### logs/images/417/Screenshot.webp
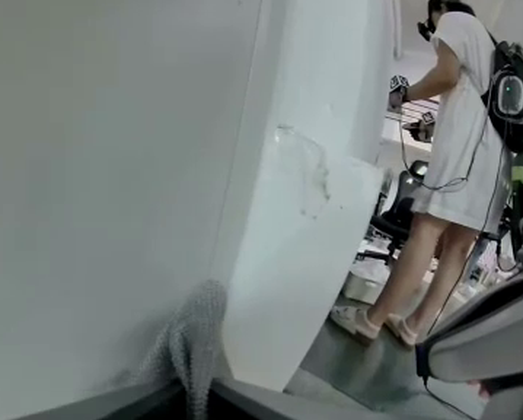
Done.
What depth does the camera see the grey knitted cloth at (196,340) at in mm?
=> Approx. 85 millimeters
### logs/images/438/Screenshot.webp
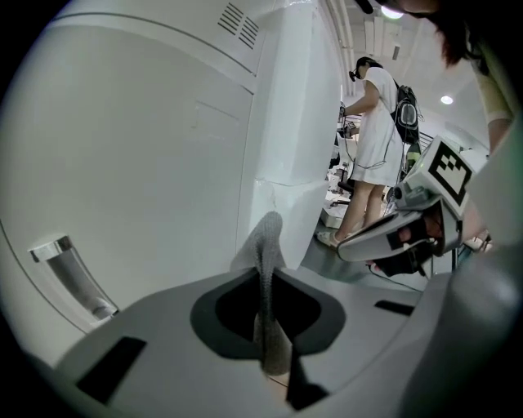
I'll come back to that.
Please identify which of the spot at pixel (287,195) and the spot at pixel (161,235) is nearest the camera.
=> The spot at pixel (161,235)
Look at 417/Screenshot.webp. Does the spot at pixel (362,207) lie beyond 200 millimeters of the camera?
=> No
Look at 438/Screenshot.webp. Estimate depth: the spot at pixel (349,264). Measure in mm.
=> Approx. 752 millimeters
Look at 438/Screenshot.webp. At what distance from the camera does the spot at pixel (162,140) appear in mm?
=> Approx. 78 millimeters
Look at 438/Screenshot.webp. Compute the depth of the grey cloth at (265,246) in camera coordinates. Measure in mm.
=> Approx. 102 millimeters
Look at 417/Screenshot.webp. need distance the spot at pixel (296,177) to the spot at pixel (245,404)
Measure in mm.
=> Approx. 129 millimeters
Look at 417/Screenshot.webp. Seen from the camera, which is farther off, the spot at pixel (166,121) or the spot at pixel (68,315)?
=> The spot at pixel (166,121)
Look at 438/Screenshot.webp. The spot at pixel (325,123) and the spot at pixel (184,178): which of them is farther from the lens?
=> The spot at pixel (325,123)
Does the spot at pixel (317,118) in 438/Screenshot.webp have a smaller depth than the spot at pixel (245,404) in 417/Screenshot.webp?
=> No
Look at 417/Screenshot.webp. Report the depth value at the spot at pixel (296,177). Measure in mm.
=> Approx. 150 millimeters
